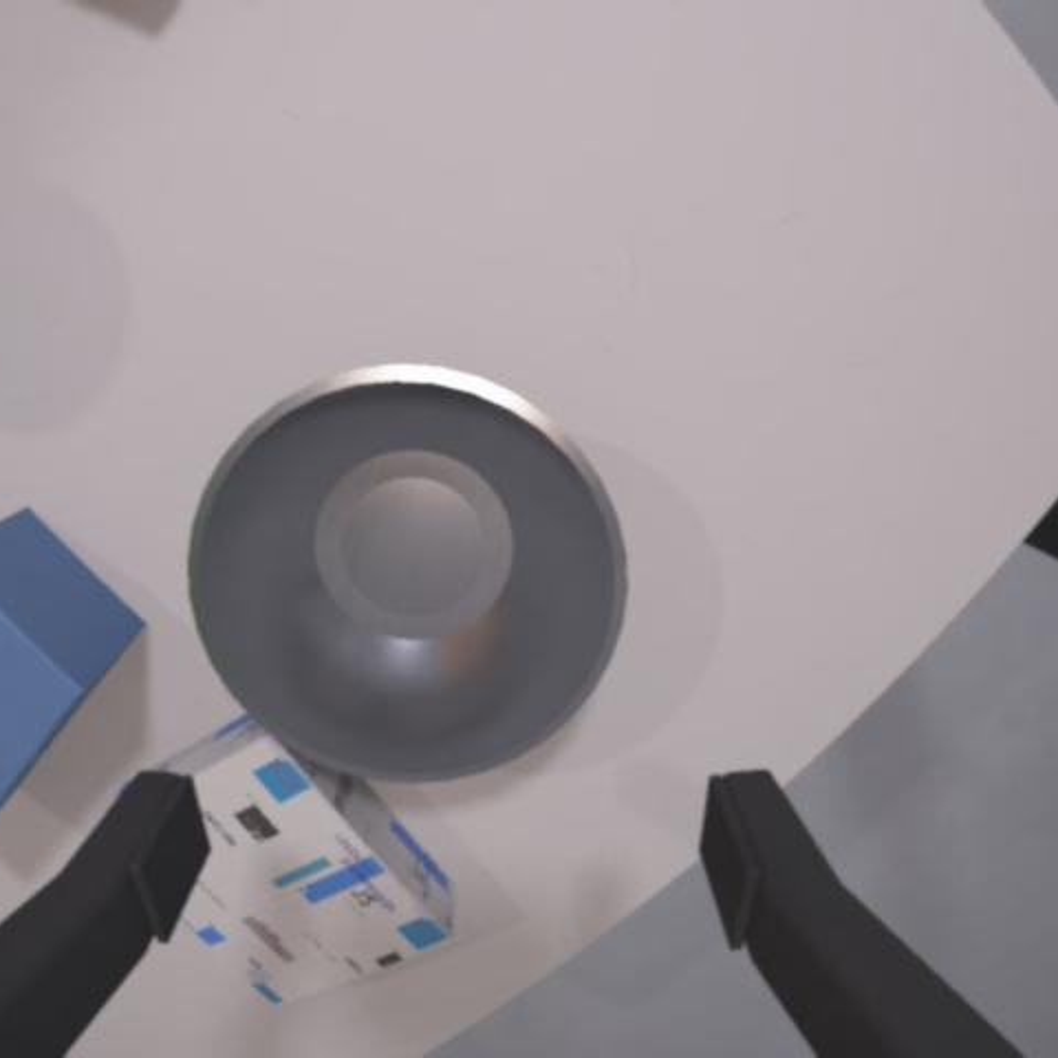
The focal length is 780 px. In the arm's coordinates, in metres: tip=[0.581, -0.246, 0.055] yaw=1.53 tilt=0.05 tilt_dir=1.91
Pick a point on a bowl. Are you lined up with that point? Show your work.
Bowl: pixel (406, 574)
Going straight down, the gripper lands at: (453, 589)
Gap right in the picture ≈ -0.012 m
Gap up in the picture ≈ 0.005 m
Picture right, in the arm's axes = (cos(yaw), sin(yaw)) = (cos(1.53), sin(1.53)) = (0.041, 0.999)
Picture up, in the arm's axes = (-sin(yaw), cos(yaw)) = (-0.999, 0.041)
Move = gap right × picture right + gap up × picture up = -0.012 × (0.041, 0.999) + 0.005 × (-0.999, 0.041) = (-0.005, -0.012) m
Goal = tip + move = (0.581, -0.246) + (-0.005, -0.012) = (0.576, -0.258) m
Distance to move = √((-0.005)² + (-0.012)²) = 0.013 m
Lined up (within 0.02 m)? 0.013 < 0.02, so yes
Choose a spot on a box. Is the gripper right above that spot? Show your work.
Box: pixel (303, 867)
Going straight down, the gripper lands at: (453, 589)
Gap right in the picture ≈ -0.048 m
Gap up in the picture ≈ -0.078 m
Picture right, in the arm's axes = (cos(yaw), sin(yaw)) = (cos(1.53), sin(1.53)) = (0.041, 0.999)
Picture up, in the arm's axes = (-sin(yaw), cos(yaw)) = (-0.999, 0.041)
Move = gap right × picture right + gap up × picture up = -0.048 × (0.041, 0.999) + (-0.078) × (-0.999, 0.041) = (0.076, -0.051) m
Goal = tip + move = (0.581, -0.246) + (0.076, -0.051) = (0.657, -0.297) m
Distance to move = √(0.076² + (-0.051)²) = 0.092 m
Lined up (within 0.02 m)? 0.092 ≥ 0.02, so no
